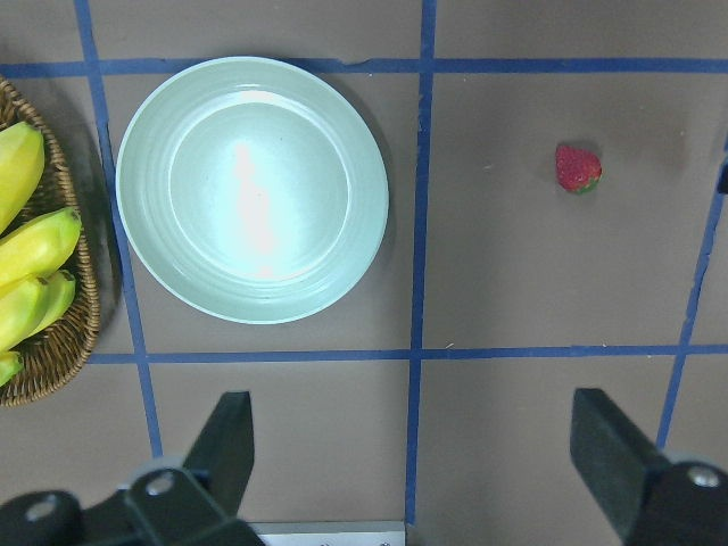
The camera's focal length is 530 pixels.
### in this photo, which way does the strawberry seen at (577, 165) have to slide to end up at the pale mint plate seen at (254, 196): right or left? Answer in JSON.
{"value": "left"}

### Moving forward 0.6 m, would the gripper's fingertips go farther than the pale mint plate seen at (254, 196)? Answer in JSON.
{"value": true}

